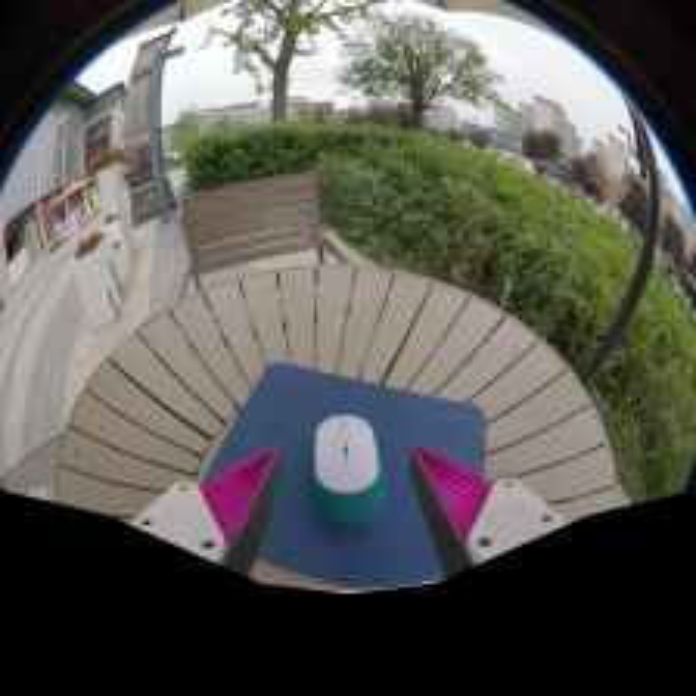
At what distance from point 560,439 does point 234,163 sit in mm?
3318

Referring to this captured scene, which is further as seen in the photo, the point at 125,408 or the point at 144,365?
the point at 144,365

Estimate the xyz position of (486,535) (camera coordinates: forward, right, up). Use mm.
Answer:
(63, 45, -62)

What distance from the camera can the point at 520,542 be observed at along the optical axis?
0.176 feet

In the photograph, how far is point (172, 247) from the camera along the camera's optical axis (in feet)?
7.663

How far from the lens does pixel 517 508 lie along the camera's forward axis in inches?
2.89

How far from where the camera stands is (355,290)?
437mm

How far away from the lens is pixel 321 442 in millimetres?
220

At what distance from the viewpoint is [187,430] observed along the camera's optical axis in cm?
24.9

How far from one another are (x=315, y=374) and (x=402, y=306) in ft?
0.602

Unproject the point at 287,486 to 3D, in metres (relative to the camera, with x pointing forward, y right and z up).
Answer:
(0.215, -0.054, -0.124)

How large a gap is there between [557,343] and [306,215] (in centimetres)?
134.4

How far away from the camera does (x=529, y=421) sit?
26.5cm

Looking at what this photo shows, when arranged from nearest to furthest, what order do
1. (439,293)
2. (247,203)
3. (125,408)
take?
1. (125,408)
2. (439,293)
3. (247,203)

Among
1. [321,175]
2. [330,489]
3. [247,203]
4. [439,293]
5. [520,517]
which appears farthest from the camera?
[321,175]

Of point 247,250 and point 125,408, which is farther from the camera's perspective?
point 247,250

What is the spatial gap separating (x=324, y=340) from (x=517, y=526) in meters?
0.312

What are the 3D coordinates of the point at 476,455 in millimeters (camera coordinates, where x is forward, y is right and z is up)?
(236, 129, -109)

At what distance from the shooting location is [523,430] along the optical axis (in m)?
0.257

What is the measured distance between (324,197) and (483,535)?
273.1 cm

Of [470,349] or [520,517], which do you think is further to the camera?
[470,349]

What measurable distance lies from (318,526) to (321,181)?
2760 millimetres

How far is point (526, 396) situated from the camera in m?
0.291
